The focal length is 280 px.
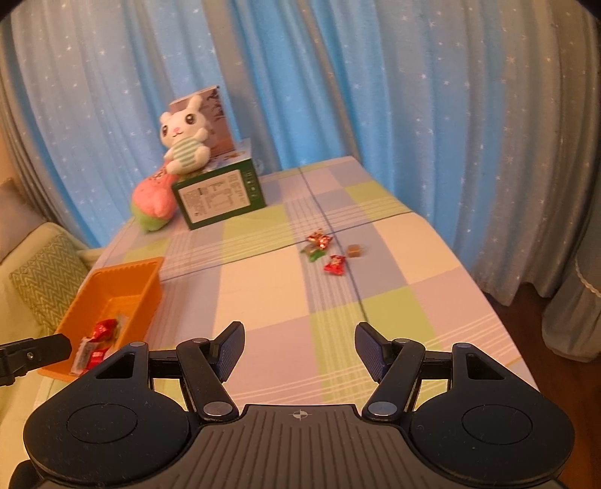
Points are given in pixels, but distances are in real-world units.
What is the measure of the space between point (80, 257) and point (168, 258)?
3.397ft

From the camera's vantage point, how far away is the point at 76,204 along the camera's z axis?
1146 millimetres

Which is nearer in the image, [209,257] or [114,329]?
[114,329]

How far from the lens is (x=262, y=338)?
0.37 meters

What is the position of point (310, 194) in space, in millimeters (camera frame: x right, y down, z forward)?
(27, -156, 664)

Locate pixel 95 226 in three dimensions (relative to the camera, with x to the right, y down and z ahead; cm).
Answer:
(-112.6, -18.3, 124.4)

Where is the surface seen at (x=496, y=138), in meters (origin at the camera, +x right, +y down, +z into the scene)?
(0.686, -0.423, 0.733)

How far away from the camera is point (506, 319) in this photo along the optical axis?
103.8 cm

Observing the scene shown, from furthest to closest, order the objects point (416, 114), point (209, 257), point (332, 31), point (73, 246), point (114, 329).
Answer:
point (73, 246), point (416, 114), point (332, 31), point (209, 257), point (114, 329)

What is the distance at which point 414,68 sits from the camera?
2.081 ft

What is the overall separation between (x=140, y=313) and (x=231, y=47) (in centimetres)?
72.9

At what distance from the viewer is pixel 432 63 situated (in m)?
0.62

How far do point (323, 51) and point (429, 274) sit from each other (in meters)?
0.65

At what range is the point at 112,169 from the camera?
1011mm

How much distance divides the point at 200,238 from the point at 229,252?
0.12 meters

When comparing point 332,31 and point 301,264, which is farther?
point 332,31

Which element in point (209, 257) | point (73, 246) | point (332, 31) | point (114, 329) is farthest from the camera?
point (73, 246)

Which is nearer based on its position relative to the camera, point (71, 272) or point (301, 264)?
point (301, 264)

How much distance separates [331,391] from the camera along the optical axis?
0.947 feet

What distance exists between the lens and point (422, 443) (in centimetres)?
4.4

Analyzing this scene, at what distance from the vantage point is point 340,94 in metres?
0.69

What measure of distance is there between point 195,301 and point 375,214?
37.5 cm

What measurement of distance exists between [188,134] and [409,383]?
0.66 m
